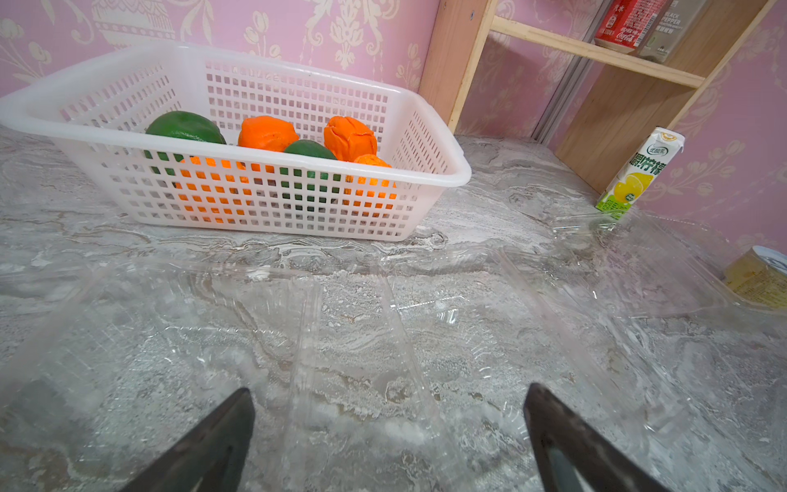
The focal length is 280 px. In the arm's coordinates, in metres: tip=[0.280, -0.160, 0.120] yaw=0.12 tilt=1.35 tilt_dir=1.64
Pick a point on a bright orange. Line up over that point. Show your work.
Bright orange: pixel (351, 140)
Going straight down, the gripper lands at: (348, 482)
Gap right in the picture ≈ -0.042 m
Gap up in the picture ≈ 0.319 m
Picture right, in the arm's axes = (cos(yaw), sin(yaw)) = (cos(0.12), sin(0.12)) = (0.993, 0.120)
Picture up, in the arm's axes = (-sin(yaw), cos(yaw)) = (-0.120, 0.993)
Move = gap right · picture right + gap up · picture up = -0.042 · (0.993, 0.120) + 0.319 · (-0.120, 0.993) = (-0.080, 0.312) m
Target = tip + move = (0.280, -0.160) + (-0.080, 0.312) = (0.200, 0.152) m
Length of the move = √((-0.080)² + 0.312²) = 0.322 m
Lined up before moving (within 0.02 m)? 0.322 ≥ 0.02, so no
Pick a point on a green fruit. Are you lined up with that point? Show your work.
Green fruit: pixel (187, 125)
Going straight down, the gripper lands at: (348, 482)
Gap right in the picture ≈ -0.196 m
Gap up in the picture ≈ 0.235 m
Picture right, in the arm's axes = (cos(yaw), sin(yaw)) = (cos(0.12), sin(0.12)) = (0.993, 0.120)
Picture up, in the arm's axes = (-sin(yaw), cos(yaw)) = (-0.120, 0.993)
Move = gap right · picture right + gap up · picture up = -0.196 · (0.993, 0.120) + 0.235 · (-0.120, 0.993) = (-0.223, 0.210) m
Target = tip + move = (0.280, -0.160) + (-0.223, 0.210) = (0.057, 0.050) m
Length of the move = √((-0.223)² + 0.210²) = 0.306 m
Lined up (within 0.02 m)? 0.306 ≥ 0.02, so no
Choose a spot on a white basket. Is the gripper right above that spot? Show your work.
White basket: pixel (94, 105)
Going straight down, the gripper lands at: (348, 482)
Gap right in the picture ≈ -0.255 m
Gap up in the picture ≈ 0.211 m
Picture right, in the arm's axes = (cos(yaw), sin(yaw)) = (cos(0.12), sin(0.12)) = (0.993, 0.120)
Picture up, in the arm's axes = (-sin(yaw), cos(yaw)) = (-0.120, 0.993)
Move = gap right · picture right + gap up · picture up = -0.255 · (0.993, 0.120) + 0.211 · (-0.120, 0.993) = (-0.279, 0.179) m
Target = tip + move = (0.280, -0.160) + (-0.279, 0.179) = (0.001, 0.019) m
Length of the move = √((-0.279)² + 0.179²) = 0.331 m
Lined up (within 0.02 m)? 0.331 ≥ 0.02, so no
